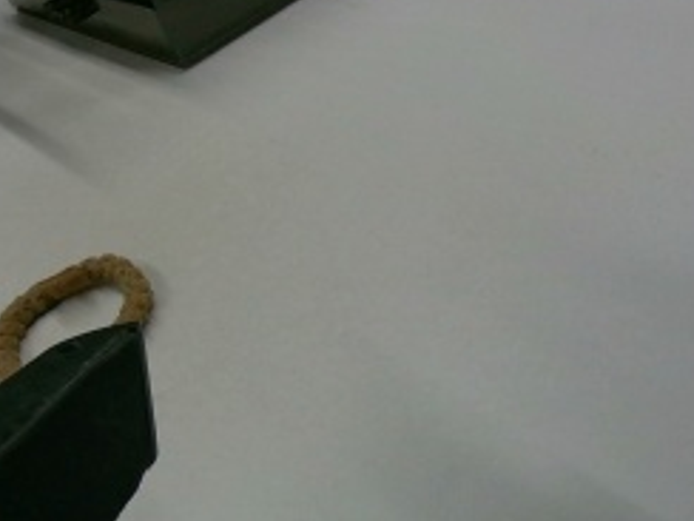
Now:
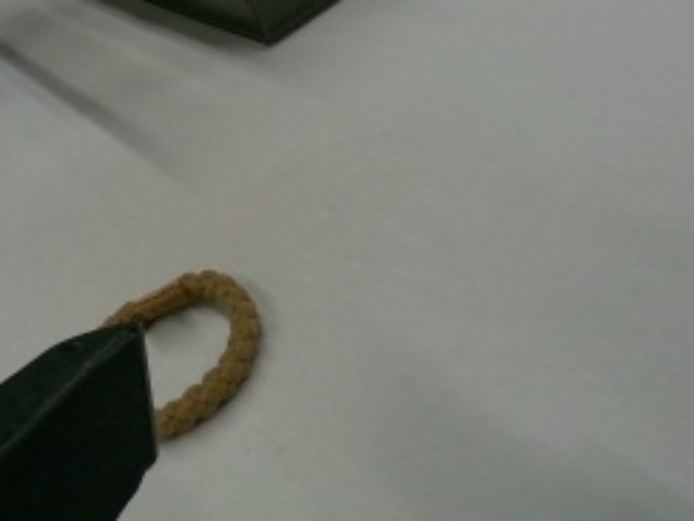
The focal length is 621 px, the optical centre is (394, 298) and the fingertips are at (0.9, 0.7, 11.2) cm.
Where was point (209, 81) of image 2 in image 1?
[128, 100]
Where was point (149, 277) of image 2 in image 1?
[57, 263]
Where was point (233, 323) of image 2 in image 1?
[126, 296]
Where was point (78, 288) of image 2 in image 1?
out of view
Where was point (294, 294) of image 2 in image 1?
[184, 273]
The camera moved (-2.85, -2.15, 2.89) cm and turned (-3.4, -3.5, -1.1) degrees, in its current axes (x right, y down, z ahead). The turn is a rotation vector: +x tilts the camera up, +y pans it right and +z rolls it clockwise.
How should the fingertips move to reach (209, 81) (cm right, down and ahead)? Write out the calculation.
Same point in image 1: (128, 100)
Lens distortion: small
Corrected for the turn = (128, 100) rotated by (3.4, 3.5, 1.1) degrees = (171, 59)
Shift in x = 171 - 209 = -38 px
Pixels from centre = 171 - 394 = -223 px
Depth = (focal length * move right - pixels from centre * move ahead) / shift = (621 * (-2.85) - (-223) * 2.89) / (-38) = (-1769.85 - (-644.47)) / (-38) = -1125.38 / (-38) = 29.6 cm
Right of the camera = (x - centre x) * depth / focal length = (209 - 394) * 29.6 / 621 = -8.8 cm
Down from the camera = (y - centre y) * depth / focal length = (81 - 298) * 29.6 / 621 = -10.3 cm
Offset = (right, down, depth) - fingertips = (-8.8, -10.3, 29.6) - (0.9, 0.7, 11.2) = (-9.7, -11.0, 18.4) cm
Between the fingers? no
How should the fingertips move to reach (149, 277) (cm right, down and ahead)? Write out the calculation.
Same point in image 1: (57, 263)
Lens distortion: small
Corrected for the turn = (57, 263) rotated by (3.4, 3.5, 1.1) degrees = (104, 222)
Shift in y = 222 - 277 = -55 px
Pixels from centre = 222 - 298 = -76 px
Depth = (focal length * move down - pixels from centre * move ahead) / shift = (621 * (-2.15) - (-76) * 2.89) / (-55) = (-1335.15 - (-219.64)) / (-55) = -1115.51 / (-55) = 20.3 cm
Right of the camera = (x - centre x) * depth / focal length = (149 - 394) * 20.3 / 621 = -8.0 cm
Down from the camera = (y - centre y) * depth / focal length = (277 - 298) * 20.3 / 621 = -0.7 cm
Offset = (right, down, depth) - fingertips = (-8.0, -0.7, 20.3) - (0.9, 0.7, 11.2) = (-8.9, -1.4, 9.1) cm
Between the fingers? no
